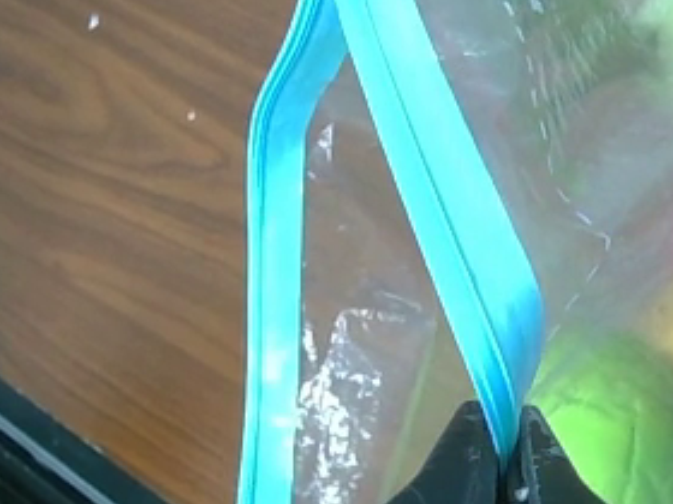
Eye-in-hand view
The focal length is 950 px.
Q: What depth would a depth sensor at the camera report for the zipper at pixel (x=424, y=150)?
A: approx. 12.8 centimeters
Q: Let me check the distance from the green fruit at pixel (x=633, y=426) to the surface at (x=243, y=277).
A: approx. 28.5 centimeters
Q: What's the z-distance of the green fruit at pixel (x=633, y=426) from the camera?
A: approx. 23.0 centimeters
